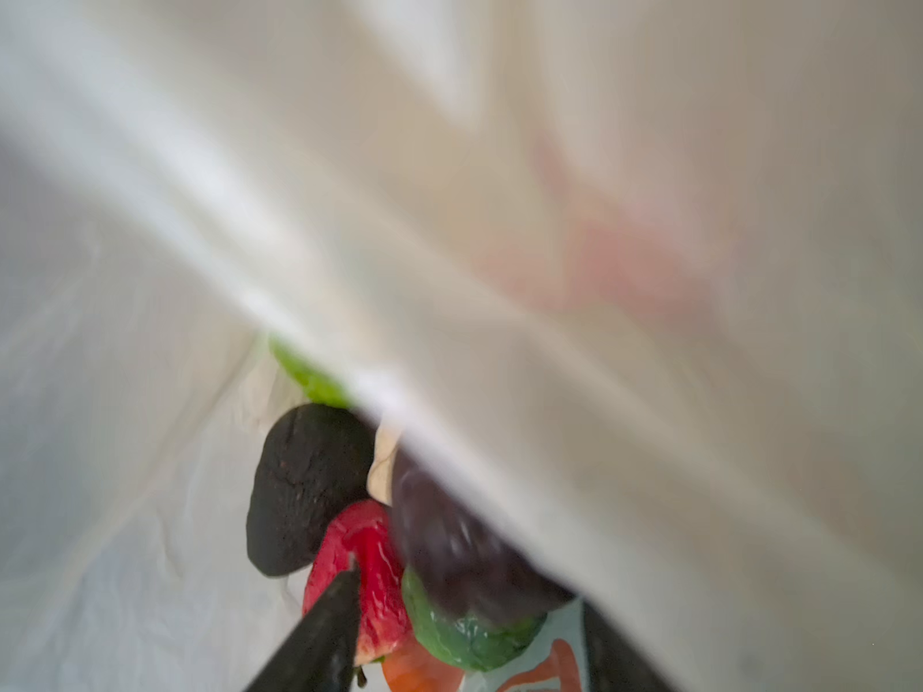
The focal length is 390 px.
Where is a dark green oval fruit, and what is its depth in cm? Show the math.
Position in the image: (317, 450)
Opposite edges: (254, 482), (355, 501)
Apparent span = sqrt((355 - 254)**2 + (501 - 482)**2) = 103 px
Physical span ~ 5.5 cm
Depth = focal length * physical span / apparent span = 390 * 5.5 / 103 = 20.8 cm
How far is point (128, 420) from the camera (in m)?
0.266
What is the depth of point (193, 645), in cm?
24.3
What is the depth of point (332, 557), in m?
0.177
